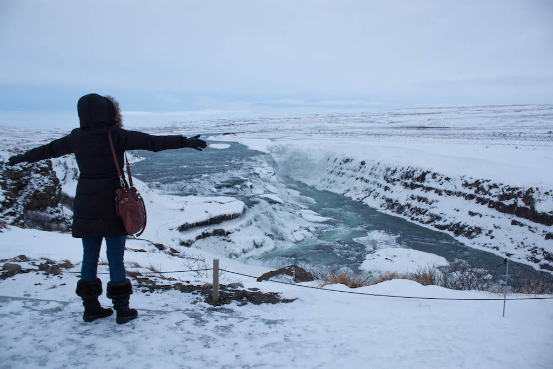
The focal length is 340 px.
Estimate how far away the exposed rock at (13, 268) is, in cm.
485.5
